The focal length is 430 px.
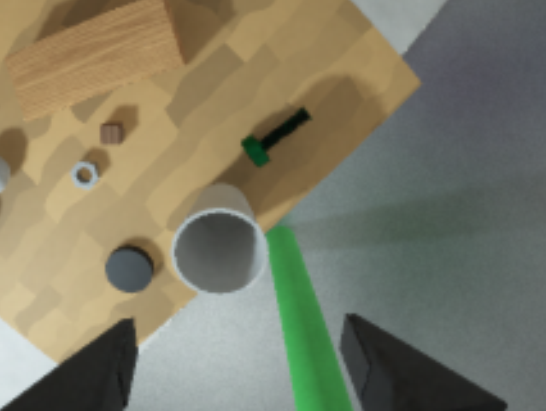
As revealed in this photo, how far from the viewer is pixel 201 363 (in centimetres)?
141.1

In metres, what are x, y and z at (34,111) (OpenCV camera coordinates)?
(-0.201, -0.082, 0.321)

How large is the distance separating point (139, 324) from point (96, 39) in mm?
304

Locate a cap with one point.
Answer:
[129, 268]

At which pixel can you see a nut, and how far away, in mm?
(78, 175), 381 mm

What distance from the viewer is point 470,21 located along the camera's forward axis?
44.18 inches

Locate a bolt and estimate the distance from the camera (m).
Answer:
(260, 147), 0.369 m

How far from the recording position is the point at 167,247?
0.423 metres

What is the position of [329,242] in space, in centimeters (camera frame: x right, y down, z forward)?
(17.3, 11.2, 130.3)

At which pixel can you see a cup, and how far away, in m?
[219,245], 0.396 m

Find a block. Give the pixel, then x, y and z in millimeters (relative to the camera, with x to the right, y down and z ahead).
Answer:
[96,57], at (-140, -122, 314)

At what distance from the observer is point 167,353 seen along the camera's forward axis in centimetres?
138.5

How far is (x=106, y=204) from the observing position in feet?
1.317

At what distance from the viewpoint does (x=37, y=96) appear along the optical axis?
0.317 metres

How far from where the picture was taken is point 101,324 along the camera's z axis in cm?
44.6

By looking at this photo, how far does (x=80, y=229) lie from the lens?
407mm
